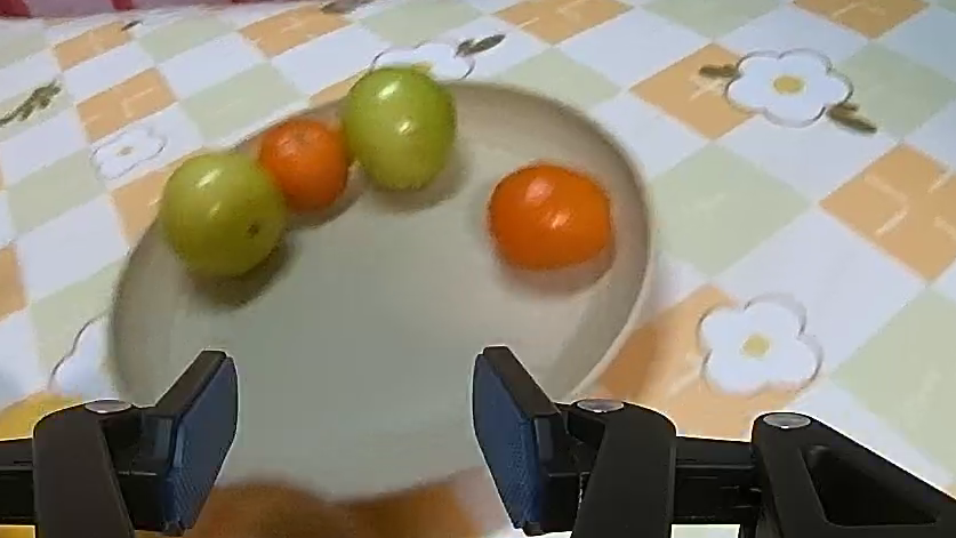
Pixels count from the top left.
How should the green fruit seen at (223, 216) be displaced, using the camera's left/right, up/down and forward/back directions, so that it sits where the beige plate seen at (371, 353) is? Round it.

5 cm to the right / 5 cm down / 3 cm back.

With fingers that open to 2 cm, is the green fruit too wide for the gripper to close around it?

Yes.

